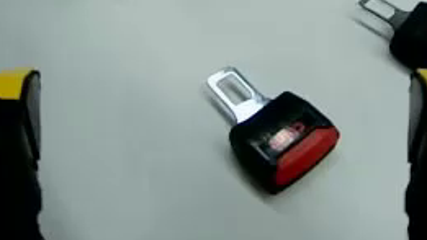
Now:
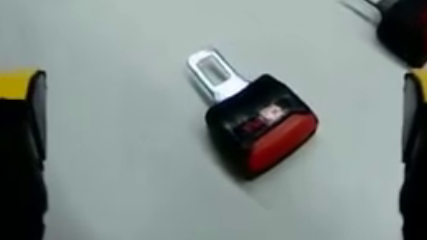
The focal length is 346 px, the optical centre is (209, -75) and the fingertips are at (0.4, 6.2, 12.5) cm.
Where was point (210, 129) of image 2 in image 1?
[234, 148]
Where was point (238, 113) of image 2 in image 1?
[262, 131]
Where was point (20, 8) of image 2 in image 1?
[30, 28]
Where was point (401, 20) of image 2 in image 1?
[413, 35]
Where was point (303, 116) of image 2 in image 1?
[326, 131]
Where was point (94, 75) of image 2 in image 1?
[110, 96]
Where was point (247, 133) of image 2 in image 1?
[272, 150]
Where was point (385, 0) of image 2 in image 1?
[397, 16]
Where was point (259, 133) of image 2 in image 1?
[284, 149]
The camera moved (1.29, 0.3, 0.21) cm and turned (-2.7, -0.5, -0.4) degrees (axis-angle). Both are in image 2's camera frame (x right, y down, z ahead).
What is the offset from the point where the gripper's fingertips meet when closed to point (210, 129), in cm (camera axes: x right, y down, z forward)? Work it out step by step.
Match in image 1: (234, 148)
Lens distortion: too large to triangulate
Estimated depth ≈ 16.3 cm
Right of the camera ≈ 0.0 cm
Down from the camera ≈ 11.0 cm
From the fingertips = (right, down, depth) − fingertips = (0.0, 11.0, 16.3) − (0.4, 6.2, 12.5) = (-0.4, 4.8, 3.8) cm
Would the fingertips close on that exact spot? no
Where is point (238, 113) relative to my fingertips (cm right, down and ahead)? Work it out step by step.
Match in image 1: (262, 131)
Lens distortion: too large to triangulate
Estimated depth ≈ 15.6 cm
Right of the camera ≈ 1.4 cm
Down from the camera ≈ 9.5 cm
From the fingertips = (right, down, depth) − fingertips = (1.4, 9.5, 15.6) − (0.4, 6.2, 12.5) = (1.0, 3.3, 3.1) cm
Would the fingertips close on that exact spot? no
